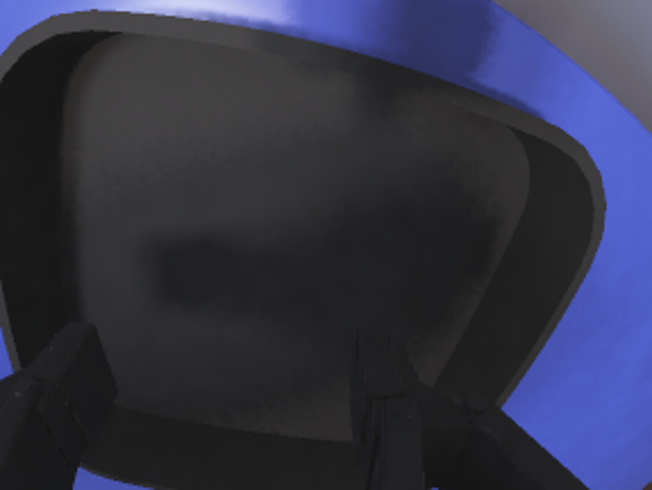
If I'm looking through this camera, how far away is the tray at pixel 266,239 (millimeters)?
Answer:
Around 161 mm.
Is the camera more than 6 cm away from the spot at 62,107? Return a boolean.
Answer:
True
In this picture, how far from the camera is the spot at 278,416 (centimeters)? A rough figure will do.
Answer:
Around 21 cm.
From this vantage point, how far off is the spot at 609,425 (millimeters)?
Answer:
Around 266 mm.
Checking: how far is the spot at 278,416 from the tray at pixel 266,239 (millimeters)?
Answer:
Around 107 mm.
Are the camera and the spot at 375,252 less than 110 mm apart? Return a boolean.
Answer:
False
